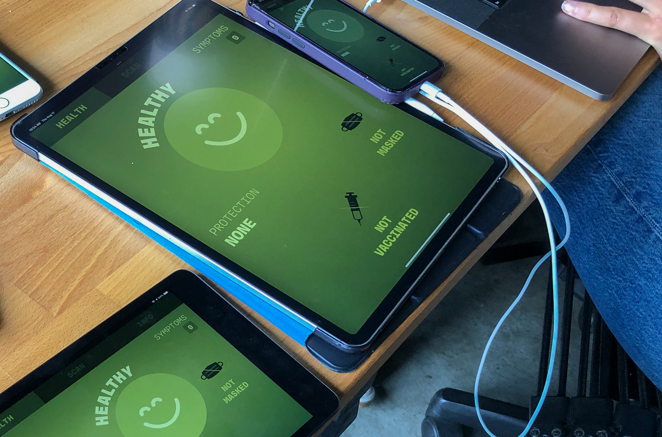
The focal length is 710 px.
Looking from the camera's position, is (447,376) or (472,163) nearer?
(472,163)

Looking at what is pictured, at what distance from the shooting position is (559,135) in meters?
0.67

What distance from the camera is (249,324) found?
519mm

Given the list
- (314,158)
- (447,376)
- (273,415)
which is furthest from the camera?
(447,376)

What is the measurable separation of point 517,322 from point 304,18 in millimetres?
1066

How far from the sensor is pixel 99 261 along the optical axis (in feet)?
1.79

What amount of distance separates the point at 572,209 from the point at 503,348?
63 centimetres

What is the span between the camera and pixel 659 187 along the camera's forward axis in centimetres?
88

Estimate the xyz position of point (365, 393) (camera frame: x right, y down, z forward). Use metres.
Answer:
(0.07, 0.34, 1.40)

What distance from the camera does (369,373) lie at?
523mm

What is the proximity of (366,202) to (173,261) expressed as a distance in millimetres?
160

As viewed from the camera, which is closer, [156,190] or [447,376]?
[156,190]

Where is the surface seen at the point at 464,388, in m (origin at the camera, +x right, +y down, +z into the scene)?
(0.26, 0.34, 1.45)

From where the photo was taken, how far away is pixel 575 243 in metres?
0.98

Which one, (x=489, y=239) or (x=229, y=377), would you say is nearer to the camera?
(x=229, y=377)

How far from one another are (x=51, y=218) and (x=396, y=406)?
1.00m

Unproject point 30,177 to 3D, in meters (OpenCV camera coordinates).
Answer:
(-0.25, -0.03, 0.57)

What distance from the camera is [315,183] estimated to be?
568 millimetres

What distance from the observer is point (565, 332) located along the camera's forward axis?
0.98 metres

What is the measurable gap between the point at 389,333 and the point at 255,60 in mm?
279

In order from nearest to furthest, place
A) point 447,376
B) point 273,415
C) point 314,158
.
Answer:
point 273,415
point 314,158
point 447,376

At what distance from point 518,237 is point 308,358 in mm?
1182

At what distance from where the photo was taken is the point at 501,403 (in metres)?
1.24
